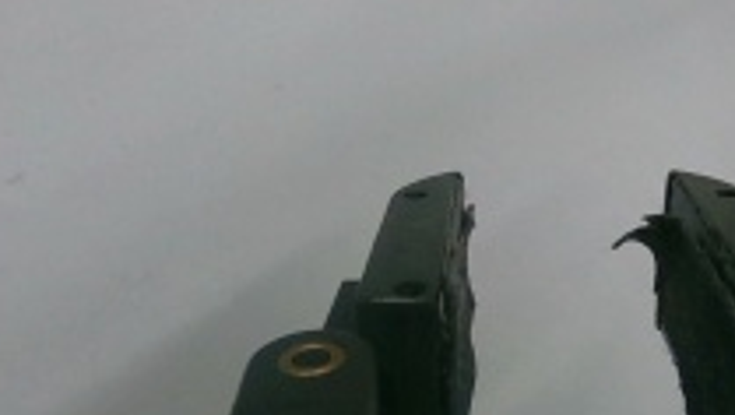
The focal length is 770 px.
Prompt: distance camera the point at 574,79
(A) 9.1 cm (B) 18.2 cm
Response: B

Prompt: Where along the depth axis is the point at 254,272, counting from the camera?
(A) 67.5 cm (B) 32.5 cm (C) 15.7 cm (D) 7.5 cm
Response: C

Prompt: How far into the scene is the point at 205,339, counting from the camera?
(A) 7.5 cm (B) 15.0 cm (C) 10.6 cm
Response: B

Prompt: Work out how far the point at 283,374 is from the camera's viewpoint.
(A) 11.9 cm (B) 7.3 cm
Response: B

Prompt: Which lies at the greater depth: the point at 494,89 or the point at 170,283?
(A) the point at 170,283 (B) the point at 494,89
Response: B

Prompt: quick q: the point at 321,198 under 30 cm from the cam?
(A) No (B) Yes
Response: B

